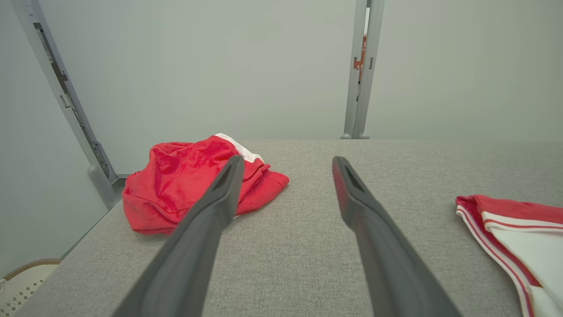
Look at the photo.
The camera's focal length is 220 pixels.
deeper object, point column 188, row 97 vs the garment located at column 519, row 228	point column 188, row 97
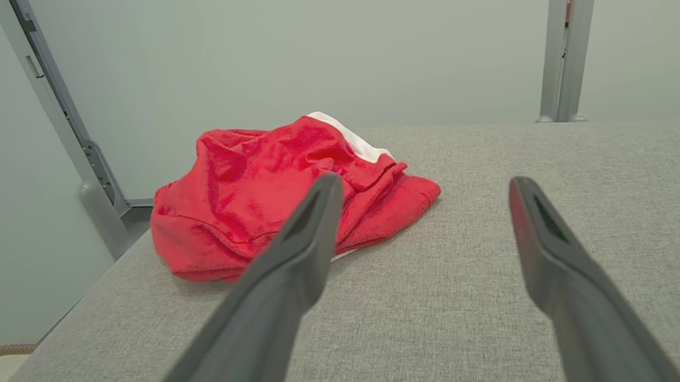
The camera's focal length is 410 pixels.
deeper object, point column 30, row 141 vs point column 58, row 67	point column 58, row 67
